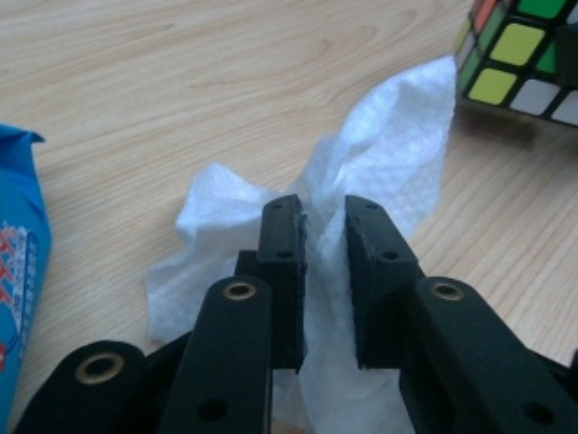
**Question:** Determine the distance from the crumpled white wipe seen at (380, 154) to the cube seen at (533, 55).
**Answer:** About 10.8 cm.

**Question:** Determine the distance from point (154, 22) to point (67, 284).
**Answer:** About 17.2 cm.

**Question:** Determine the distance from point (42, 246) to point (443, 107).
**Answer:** About 12.4 cm.

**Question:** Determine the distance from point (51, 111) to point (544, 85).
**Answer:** About 21.3 cm.

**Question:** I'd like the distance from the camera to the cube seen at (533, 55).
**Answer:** About 15.7 cm.

